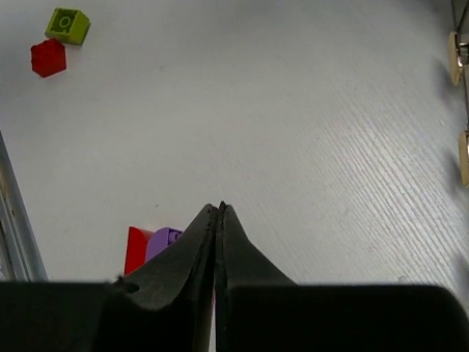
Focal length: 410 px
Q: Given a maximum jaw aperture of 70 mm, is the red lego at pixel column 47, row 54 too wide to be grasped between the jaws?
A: no
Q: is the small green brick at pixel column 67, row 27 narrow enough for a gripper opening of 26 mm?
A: no
